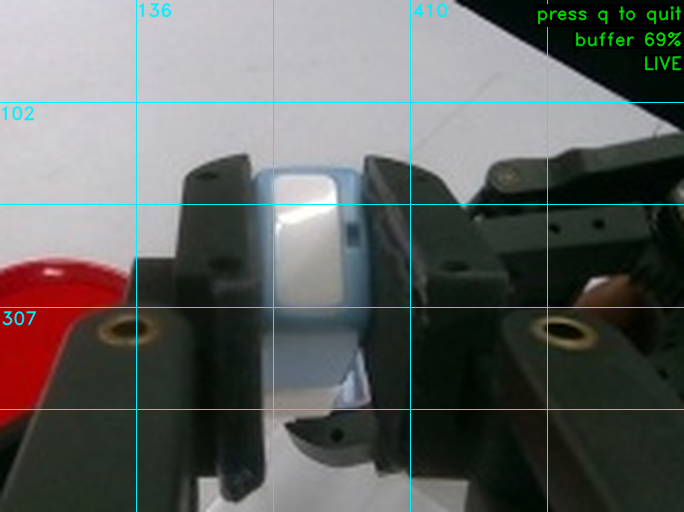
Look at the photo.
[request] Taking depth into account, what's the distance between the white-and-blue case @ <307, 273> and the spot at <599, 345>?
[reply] 1.5 in.
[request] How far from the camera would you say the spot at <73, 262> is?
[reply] 8.5 in.
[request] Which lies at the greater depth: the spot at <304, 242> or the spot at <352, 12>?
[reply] The spot at <352, 12>.
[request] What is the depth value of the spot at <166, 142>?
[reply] 11.7 in.
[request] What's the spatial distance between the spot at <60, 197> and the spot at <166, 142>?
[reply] 2.2 in.
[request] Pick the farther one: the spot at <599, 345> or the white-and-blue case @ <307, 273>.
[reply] The white-and-blue case @ <307, 273>.
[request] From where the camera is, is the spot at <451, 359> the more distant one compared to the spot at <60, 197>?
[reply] No.
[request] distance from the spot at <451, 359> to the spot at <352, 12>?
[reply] 15.1 in.
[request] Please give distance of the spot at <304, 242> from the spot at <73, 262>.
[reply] 5.3 in.
